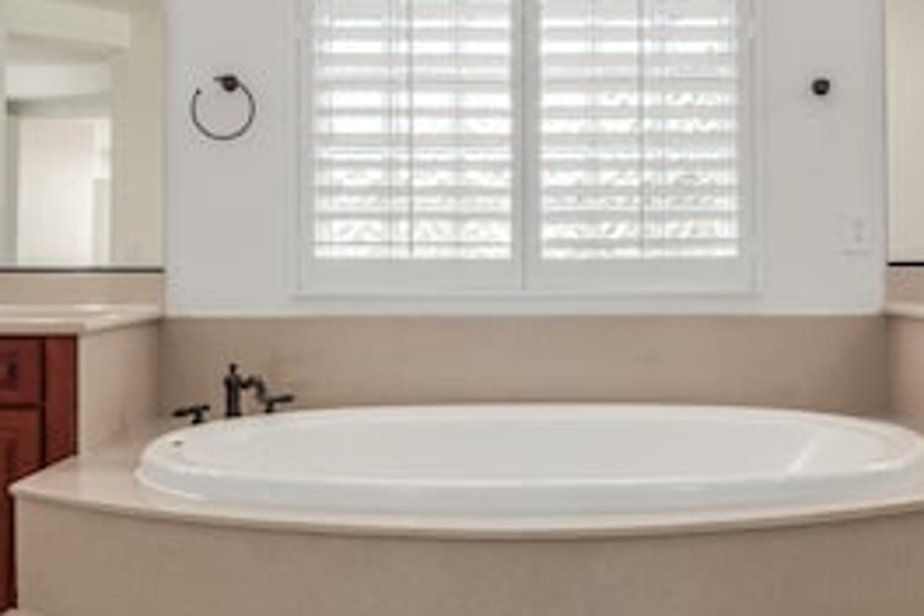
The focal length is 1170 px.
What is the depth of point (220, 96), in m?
3.34
